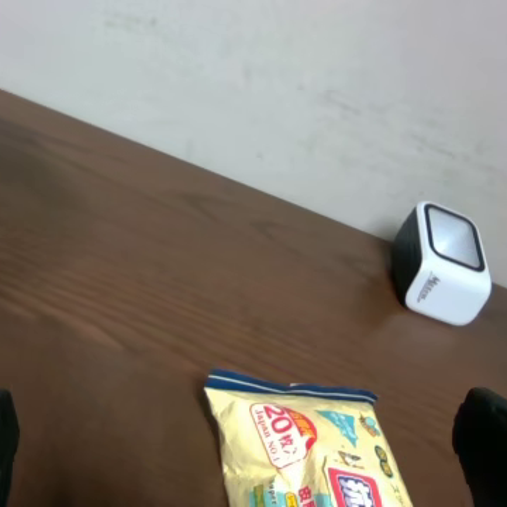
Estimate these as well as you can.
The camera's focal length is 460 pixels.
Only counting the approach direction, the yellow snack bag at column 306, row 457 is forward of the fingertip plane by 10.6 centimeters.
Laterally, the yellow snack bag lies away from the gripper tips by 4.3 centimeters right.
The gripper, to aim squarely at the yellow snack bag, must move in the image down.
